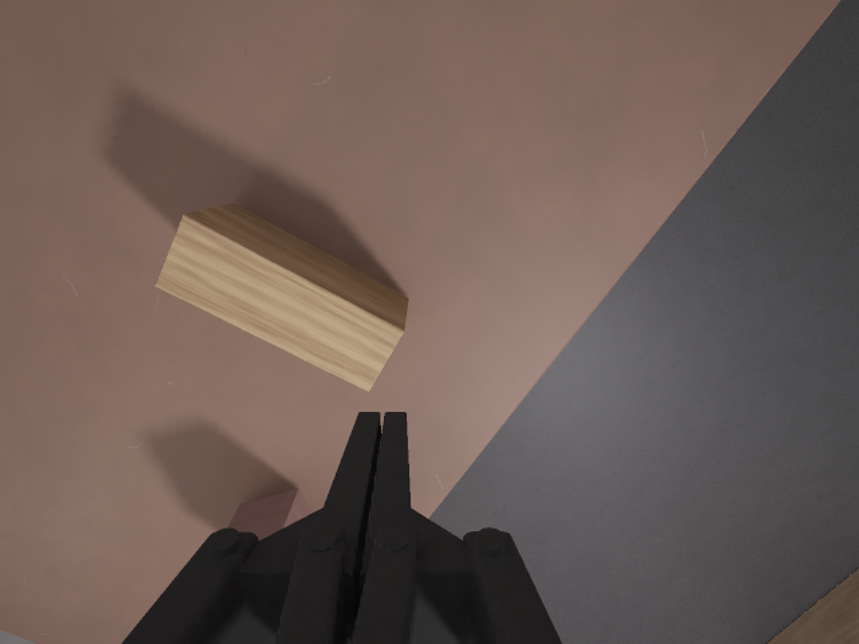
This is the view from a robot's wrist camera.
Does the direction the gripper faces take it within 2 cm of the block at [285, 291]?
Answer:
No
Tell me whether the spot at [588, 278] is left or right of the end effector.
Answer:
right
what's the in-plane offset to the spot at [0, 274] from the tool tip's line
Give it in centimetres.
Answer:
left 24.4, up 0.2
